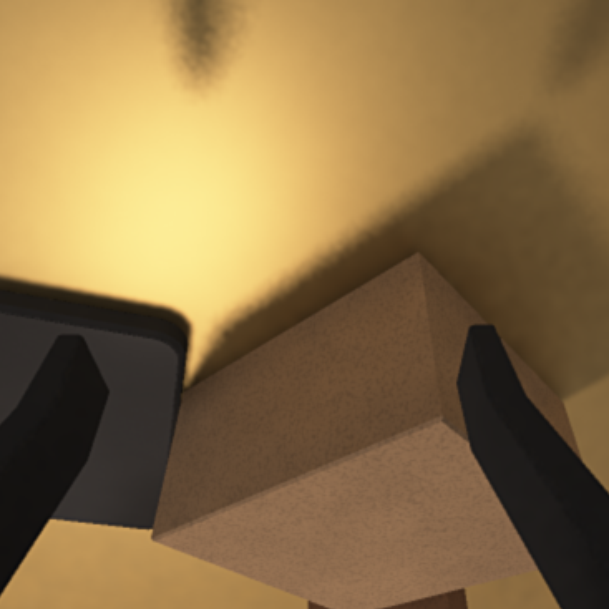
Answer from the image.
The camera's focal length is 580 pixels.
What is the depth value of the phone seen at 130,367? Tell me briefly.
Roughly 7.2 in.
Let me know the depth of the box seen at 347,455. Tell me briefly.
About 5.2 in.
depth of point 168,329
Tell me briefly.
About 6.9 in from the camera.
How far away does point 442,226 sit from the point where this was shot? Tell me briefly.
5.9 in from the camera.
